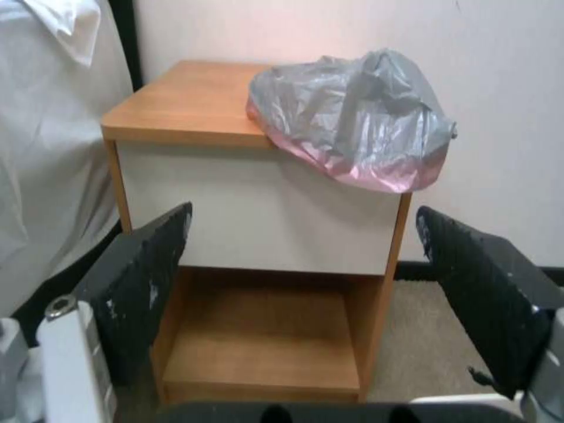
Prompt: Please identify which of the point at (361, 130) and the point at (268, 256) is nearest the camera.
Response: point at (361, 130)

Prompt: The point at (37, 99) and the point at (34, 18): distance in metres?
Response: 0.076

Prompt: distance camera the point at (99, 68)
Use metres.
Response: 0.441

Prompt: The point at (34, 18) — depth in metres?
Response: 0.335

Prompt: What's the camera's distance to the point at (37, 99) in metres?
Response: 0.326

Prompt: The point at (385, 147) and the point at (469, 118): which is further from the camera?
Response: point at (469, 118)

